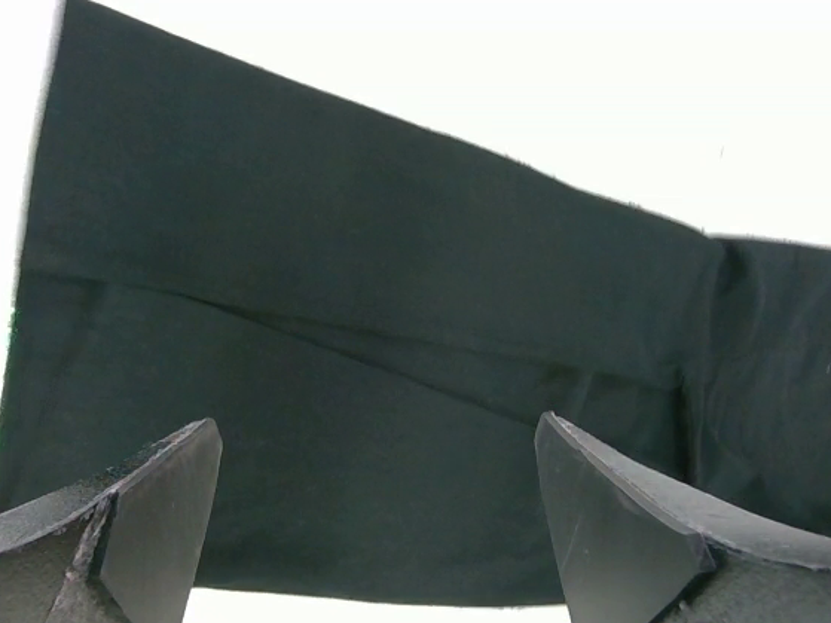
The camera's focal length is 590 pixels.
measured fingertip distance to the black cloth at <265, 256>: 17 cm.
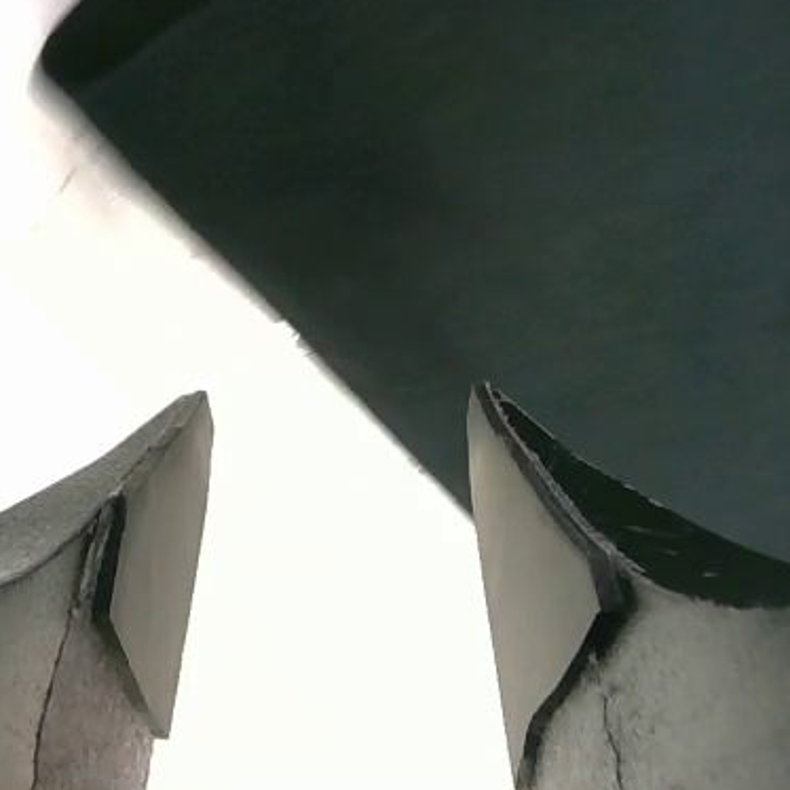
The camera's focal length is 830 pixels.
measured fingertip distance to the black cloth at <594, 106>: 9 cm.
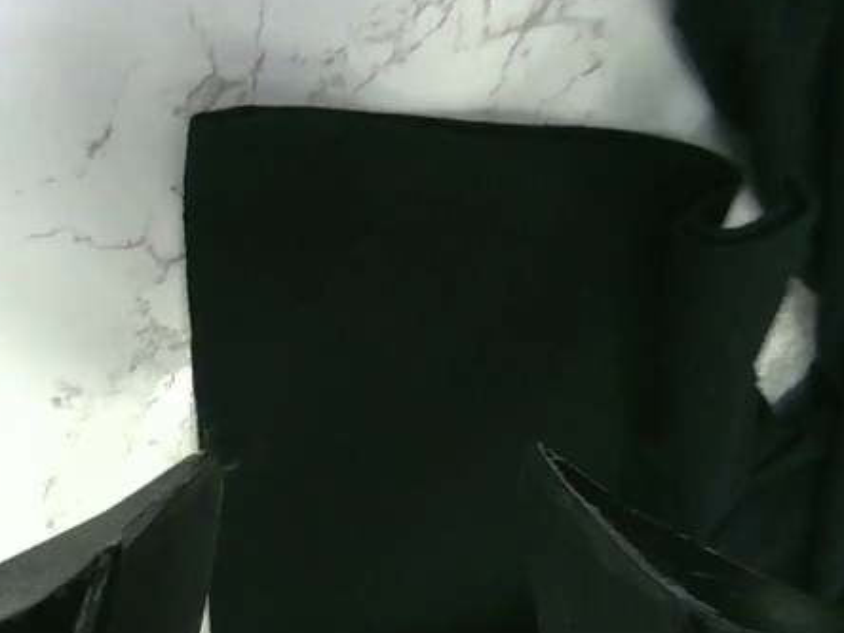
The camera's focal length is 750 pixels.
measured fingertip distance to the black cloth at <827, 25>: 14 cm.
